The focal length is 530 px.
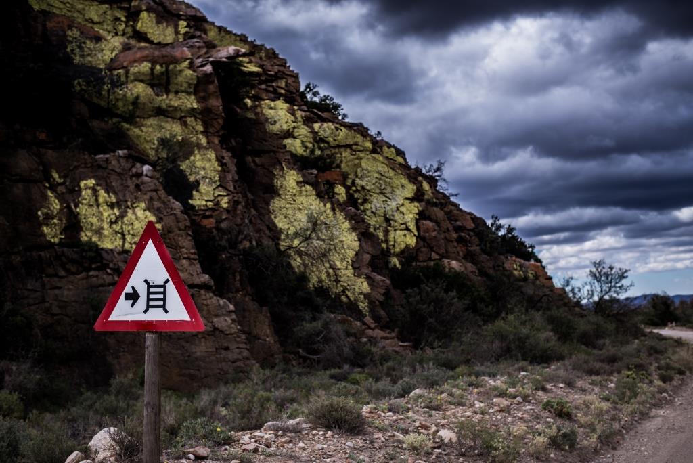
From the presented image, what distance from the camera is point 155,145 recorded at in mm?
17203

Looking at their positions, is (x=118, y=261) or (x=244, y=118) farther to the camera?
(x=244, y=118)

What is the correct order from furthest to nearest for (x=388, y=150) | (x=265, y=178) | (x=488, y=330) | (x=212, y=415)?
(x=388, y=150) → (x=265, y=178) → (x=488, y=330) → (x=212, y=415)

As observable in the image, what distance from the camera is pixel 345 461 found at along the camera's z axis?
20.6ft

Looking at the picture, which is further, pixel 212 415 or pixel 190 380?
pixel 190 380

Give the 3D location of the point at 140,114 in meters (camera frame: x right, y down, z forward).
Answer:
(-6.81, -3.88, 17.47)

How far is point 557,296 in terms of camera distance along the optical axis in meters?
26.7

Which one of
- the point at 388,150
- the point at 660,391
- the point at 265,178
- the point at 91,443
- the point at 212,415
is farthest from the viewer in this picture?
the point at 388,150

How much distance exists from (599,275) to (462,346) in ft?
40.3

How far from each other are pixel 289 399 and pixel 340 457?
11.8ft

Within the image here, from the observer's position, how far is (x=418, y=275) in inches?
885

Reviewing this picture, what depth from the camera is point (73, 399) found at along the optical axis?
35.7 ft

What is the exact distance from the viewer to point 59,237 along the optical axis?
13.7 meters

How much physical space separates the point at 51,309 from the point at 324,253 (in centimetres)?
958

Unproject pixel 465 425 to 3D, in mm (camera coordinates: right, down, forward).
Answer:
(1668, 2708, 7387)

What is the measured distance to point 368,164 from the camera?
25.0m

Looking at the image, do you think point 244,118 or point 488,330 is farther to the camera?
point 244,118

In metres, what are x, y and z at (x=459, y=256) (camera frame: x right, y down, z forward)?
(5.52, 1.20, 25.77)

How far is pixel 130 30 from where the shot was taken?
65.7ft

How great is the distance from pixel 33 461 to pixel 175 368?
728 centimetres

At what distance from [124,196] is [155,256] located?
465 inches

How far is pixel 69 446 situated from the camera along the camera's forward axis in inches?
238

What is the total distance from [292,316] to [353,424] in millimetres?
9556
